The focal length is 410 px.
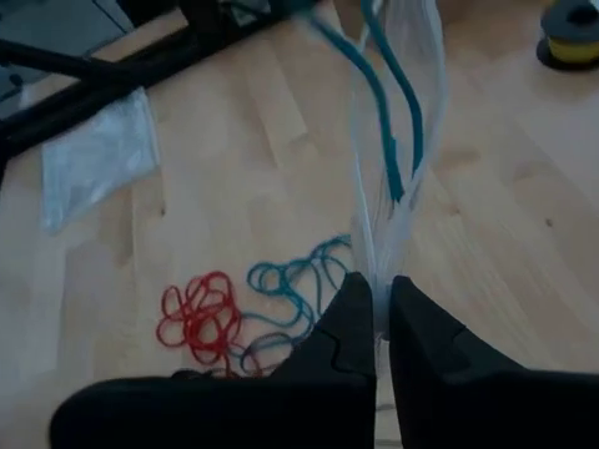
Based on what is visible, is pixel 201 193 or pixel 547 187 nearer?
pixel 547 187

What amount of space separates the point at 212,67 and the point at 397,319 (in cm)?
54.9

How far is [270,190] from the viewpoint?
1.333 ft

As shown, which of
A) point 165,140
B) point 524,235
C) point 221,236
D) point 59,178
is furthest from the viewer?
point 59,178

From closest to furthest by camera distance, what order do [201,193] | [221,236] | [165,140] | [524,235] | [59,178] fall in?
1. [524,235]
2. [221,236]
3. [201,193]
4. [165,140]
5. [59,178]

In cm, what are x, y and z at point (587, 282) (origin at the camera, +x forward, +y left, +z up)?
(25.8, -19.5, -4.0)

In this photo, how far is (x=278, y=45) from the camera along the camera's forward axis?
0.531 meters

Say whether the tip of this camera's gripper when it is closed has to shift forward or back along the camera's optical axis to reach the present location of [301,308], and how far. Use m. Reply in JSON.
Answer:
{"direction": "forward", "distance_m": 0.218}

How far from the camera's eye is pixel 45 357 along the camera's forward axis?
39.8 centimetres

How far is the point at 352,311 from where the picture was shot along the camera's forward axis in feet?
0.262

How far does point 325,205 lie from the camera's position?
37.2 centimetres

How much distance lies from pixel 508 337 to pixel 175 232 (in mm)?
318

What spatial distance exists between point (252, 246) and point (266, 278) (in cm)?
3.9

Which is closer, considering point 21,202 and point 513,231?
point 513,231

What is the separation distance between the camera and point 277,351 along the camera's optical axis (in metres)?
0.315

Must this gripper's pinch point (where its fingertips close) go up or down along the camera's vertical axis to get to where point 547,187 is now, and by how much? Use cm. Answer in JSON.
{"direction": "up", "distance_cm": 4.8}

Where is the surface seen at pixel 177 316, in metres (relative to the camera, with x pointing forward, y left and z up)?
(0.366, 0.106, -0.081)

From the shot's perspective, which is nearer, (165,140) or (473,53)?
(473,53)

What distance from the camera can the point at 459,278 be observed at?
0.291 m

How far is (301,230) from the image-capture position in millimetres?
367

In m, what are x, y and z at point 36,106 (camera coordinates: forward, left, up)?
(0.619, 0.380, 0.171)

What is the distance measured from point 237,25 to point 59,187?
0.314 meters

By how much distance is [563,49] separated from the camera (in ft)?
1.117

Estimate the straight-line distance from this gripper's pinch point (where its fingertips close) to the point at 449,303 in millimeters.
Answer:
202

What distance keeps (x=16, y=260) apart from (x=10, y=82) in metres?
2.474

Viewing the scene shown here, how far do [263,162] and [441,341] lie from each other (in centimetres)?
37.8

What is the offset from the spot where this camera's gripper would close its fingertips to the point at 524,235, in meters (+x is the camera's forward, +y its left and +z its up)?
(0.182, -0.149, 0.011)
